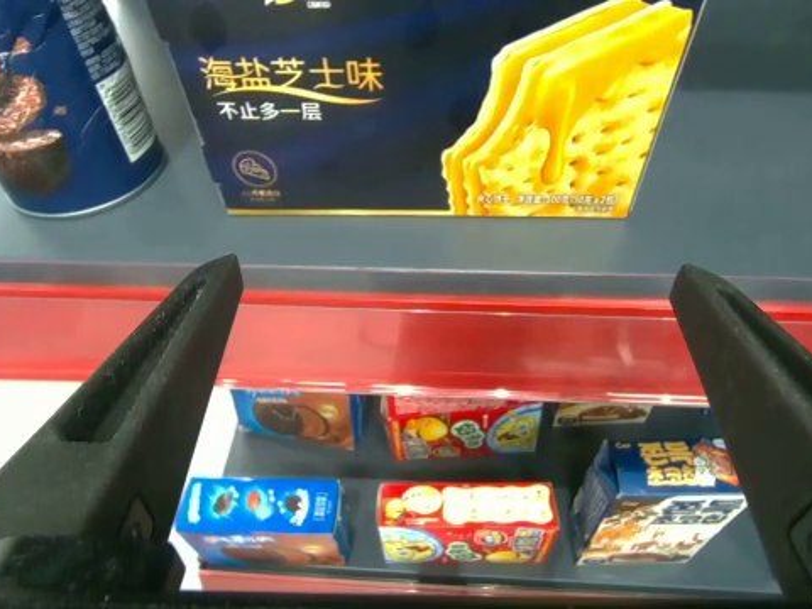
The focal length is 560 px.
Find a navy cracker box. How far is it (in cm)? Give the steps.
Location: (396, 107)
Edges: (192, 109), (663, 109)
Size in the image = 663 - 192 = 471 px
Real size ≈ 15.5 cm
Depth = focal length * real size / size in the image = 560 * 15.5 / 471 = 18.4 cm
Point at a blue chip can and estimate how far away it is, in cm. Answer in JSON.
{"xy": [27, 61], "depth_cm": 17.8}
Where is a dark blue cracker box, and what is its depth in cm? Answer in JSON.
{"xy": [252, 521], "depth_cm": 45.7}
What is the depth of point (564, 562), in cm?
49.2
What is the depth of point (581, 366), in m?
0.200
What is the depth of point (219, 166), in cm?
20.1
